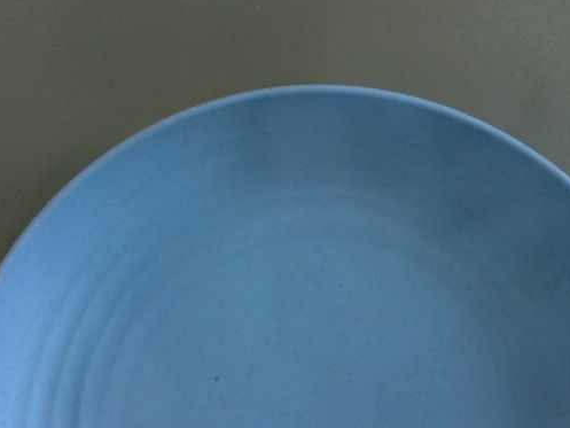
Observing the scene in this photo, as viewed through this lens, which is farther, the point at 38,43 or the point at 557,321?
the point at 38,43

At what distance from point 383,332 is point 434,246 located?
1.36 inches

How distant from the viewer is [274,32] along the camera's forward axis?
20.4cm

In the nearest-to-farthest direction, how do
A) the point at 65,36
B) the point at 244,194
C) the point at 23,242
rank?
the point at 23,242 < the point at 244,194 < the point at 65,36

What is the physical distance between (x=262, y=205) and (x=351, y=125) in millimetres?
43

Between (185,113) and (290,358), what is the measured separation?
90 millimetres

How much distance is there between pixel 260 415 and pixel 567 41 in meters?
0.17

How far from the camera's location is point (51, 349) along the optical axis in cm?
18.0

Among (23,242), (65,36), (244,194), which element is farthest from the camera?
(65,36)

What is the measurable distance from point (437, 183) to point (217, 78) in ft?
0.30

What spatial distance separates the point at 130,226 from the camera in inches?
7.20

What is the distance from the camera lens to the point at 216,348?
7.43 inches

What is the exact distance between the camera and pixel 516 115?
7.40 inches

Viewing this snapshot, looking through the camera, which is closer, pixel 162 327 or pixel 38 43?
pixel 162 327

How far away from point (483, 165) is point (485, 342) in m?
0.06

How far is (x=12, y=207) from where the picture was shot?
0.21 meters

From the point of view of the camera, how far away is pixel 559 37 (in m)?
0.19

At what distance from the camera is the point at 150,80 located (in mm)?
207

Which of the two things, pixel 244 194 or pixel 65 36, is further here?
pixel 65 36

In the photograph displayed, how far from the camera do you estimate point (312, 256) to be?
0.19 metres

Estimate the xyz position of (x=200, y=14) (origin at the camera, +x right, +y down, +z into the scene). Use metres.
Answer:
(-0.033, -0.079, 0.209)

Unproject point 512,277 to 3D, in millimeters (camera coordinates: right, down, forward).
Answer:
(76, 21, 176)

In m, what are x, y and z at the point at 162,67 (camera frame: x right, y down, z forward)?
(-0.048, -0.057, 0.208)
